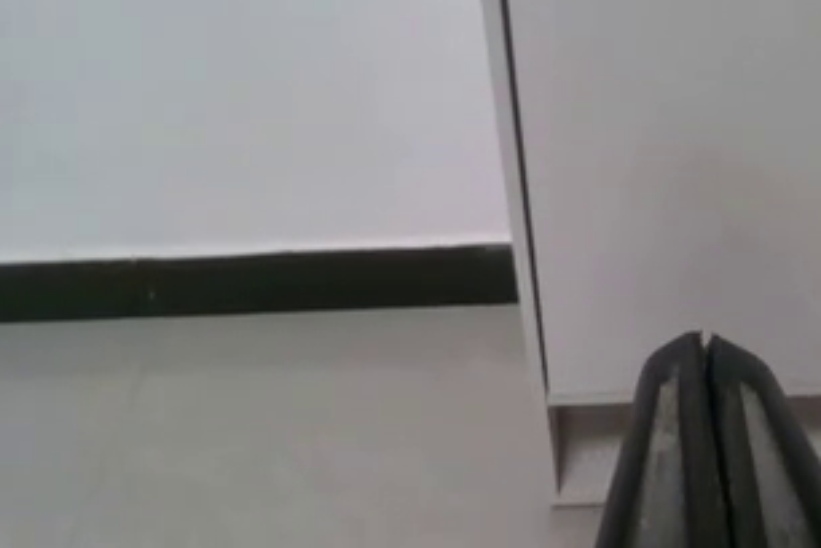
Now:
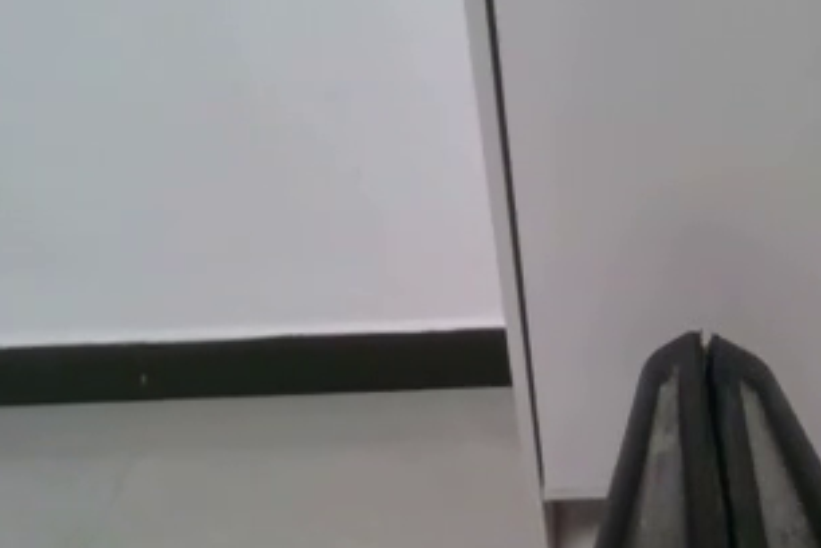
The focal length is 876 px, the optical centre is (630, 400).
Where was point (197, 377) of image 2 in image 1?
[203, 293]
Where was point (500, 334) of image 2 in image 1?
[506, 250]
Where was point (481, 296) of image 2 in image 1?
[487, 212]
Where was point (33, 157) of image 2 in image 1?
[34, 68]
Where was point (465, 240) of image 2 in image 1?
[467, 154]
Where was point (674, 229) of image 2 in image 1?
[677, 130]
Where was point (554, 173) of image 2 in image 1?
[559, 72]
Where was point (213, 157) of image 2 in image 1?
[214, 68]
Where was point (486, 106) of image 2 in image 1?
[493, 2]
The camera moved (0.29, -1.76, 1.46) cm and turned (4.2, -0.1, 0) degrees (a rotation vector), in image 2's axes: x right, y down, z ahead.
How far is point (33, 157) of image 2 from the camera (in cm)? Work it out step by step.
Same point in image 1: (34, 68)
Lens distortion: too large to triangulate
Estimated depth ≈ 60.2 cm
